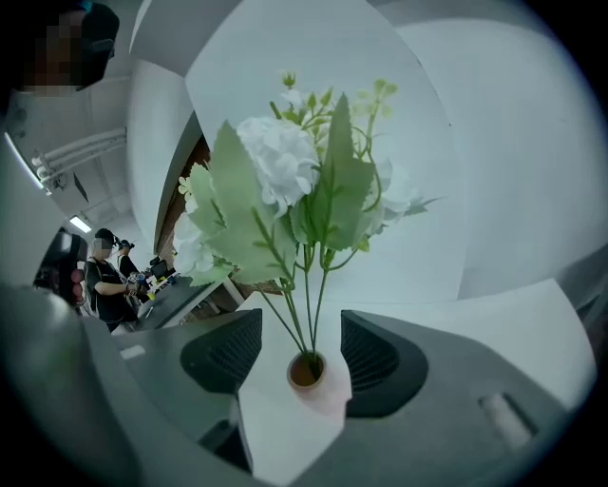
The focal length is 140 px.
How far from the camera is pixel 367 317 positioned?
76 mm

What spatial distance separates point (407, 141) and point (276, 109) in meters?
0.172

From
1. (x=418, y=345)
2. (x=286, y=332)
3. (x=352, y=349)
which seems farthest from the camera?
(x=286, y=332)

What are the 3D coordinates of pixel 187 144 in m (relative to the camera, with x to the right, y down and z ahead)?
(-0.452, -0.376, 0.412)

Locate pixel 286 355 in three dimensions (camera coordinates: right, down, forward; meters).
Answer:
(-0.030, 0.220, 0.229)

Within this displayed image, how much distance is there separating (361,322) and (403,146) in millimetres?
178

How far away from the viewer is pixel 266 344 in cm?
26.6

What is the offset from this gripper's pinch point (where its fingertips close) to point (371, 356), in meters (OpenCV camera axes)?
(0.043, 0.008, -0.048)

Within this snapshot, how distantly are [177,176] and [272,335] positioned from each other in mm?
883

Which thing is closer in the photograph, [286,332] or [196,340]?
[196,340]

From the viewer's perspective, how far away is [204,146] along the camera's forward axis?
1.552ft

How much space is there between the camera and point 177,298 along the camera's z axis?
78.4cm

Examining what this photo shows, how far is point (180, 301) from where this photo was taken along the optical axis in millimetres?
726

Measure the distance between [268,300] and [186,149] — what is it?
674 millimetres

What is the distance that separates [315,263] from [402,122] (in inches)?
9.87

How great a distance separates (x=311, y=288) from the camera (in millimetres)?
318

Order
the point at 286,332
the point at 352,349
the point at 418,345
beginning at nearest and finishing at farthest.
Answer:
the point at 418,345 < the point at 352,349 < the point at 286,332

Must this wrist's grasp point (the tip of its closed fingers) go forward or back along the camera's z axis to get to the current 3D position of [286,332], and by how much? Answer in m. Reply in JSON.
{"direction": "forward", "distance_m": 0.178}

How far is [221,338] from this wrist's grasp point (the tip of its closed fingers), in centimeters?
6.2

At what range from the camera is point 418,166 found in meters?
0.125

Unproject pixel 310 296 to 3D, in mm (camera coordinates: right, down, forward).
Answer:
(19, 136, 331)

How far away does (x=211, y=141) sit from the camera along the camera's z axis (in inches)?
10.07

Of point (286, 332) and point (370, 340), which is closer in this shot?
point (370, 340)

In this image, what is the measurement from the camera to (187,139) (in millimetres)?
385

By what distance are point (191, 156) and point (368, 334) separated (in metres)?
0.866

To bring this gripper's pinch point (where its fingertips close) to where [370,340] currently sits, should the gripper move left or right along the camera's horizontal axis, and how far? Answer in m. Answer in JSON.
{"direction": "right", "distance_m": 0.041}

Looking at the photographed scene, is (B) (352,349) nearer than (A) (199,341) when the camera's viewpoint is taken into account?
No
